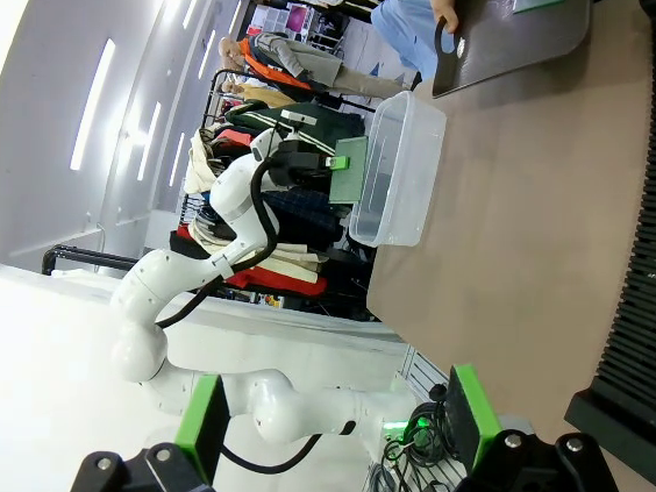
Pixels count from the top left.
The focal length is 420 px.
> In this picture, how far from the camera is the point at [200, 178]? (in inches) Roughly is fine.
Approximately 77 inches
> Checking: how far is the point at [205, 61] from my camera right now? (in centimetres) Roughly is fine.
Approximately 672 centimetres
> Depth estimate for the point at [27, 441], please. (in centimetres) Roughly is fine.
Approximately 173 centimetres
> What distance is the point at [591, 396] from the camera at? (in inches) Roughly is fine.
Approximately 13 inches
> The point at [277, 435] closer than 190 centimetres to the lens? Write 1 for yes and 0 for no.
1
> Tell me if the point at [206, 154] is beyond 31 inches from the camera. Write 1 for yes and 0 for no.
1
